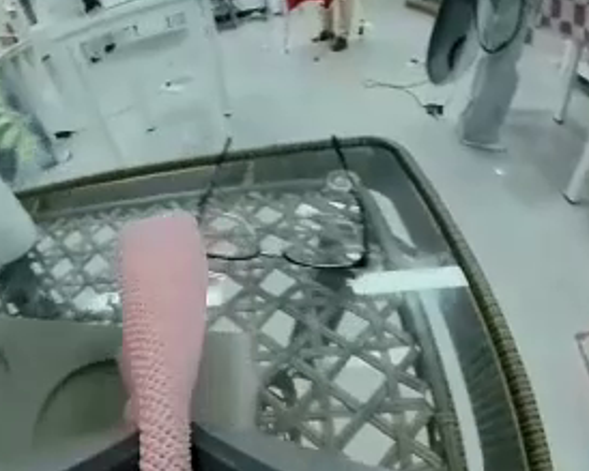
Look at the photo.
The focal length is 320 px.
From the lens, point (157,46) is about 46.6in away.
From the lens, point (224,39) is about 134.9in away.
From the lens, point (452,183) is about 56.7in away.
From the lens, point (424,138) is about 66.5in away.
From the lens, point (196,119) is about 76.8in away.
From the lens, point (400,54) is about 103.2in away.
